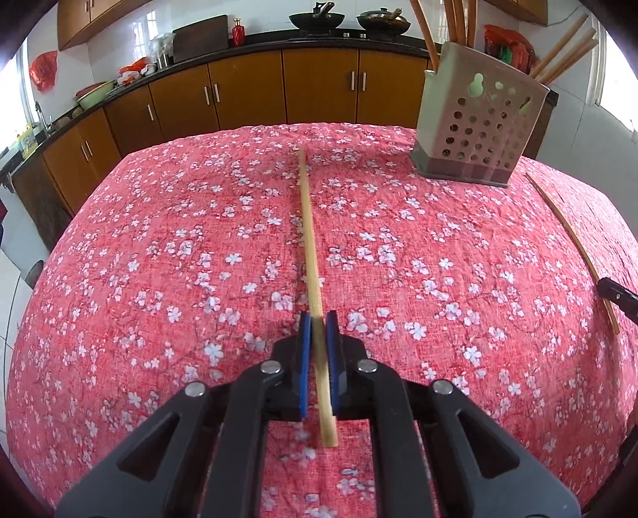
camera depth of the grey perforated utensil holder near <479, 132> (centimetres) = 18
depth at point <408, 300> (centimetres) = 14
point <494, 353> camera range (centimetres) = 12
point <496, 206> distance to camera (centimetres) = 21
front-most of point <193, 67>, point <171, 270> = point <171, 270>
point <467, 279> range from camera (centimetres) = 15
